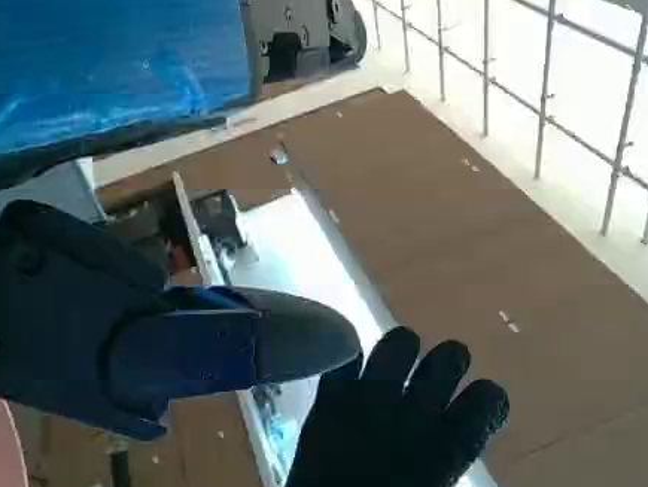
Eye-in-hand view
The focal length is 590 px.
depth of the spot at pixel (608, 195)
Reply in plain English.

Somewhere near 3.10 m.

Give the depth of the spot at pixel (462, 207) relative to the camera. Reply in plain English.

2.90 m or so.

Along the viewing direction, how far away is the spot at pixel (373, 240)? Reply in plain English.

Close to 2.82 m.

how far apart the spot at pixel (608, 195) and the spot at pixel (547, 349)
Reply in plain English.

The distance is about 1.20 m.

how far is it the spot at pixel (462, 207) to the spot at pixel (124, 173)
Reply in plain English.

About 2.14 m.

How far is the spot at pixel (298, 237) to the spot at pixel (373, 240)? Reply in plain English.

0.59 m or so.

